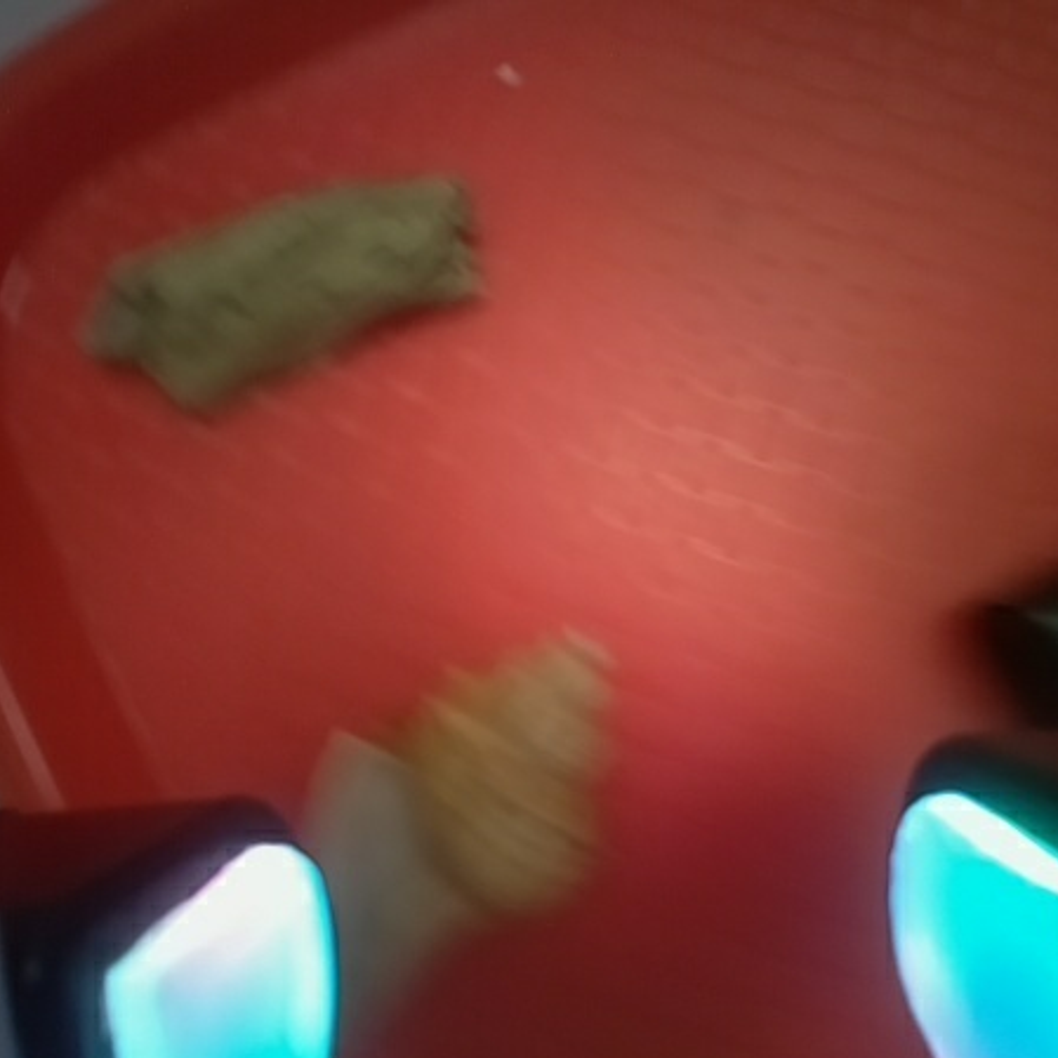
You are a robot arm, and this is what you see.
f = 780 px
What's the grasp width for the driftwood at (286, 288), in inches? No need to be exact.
1 inch.
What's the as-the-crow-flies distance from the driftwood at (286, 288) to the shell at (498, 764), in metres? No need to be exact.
0.08 metres.
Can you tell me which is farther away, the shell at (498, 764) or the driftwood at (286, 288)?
The driftwood.
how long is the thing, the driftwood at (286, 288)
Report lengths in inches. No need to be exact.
3 inches.
